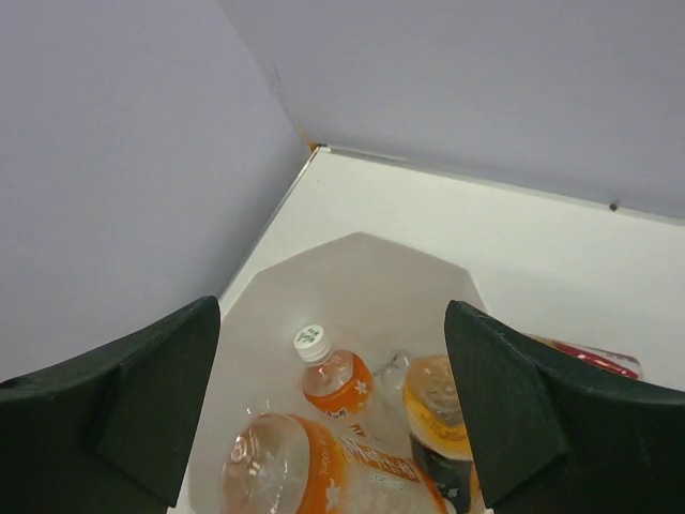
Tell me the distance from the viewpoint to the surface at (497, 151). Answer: Estimated at 58.6 centimetres.
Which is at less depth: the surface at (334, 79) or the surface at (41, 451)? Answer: The surface at (41, 451) is nearer.
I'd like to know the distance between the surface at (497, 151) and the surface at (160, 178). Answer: Somewhere around 48.6 centimetres.
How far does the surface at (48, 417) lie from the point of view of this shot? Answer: The surface at (48, 417) sits about 6.3 centimetres away.
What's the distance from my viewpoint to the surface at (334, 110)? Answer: Depth: 70.1 centimetres.
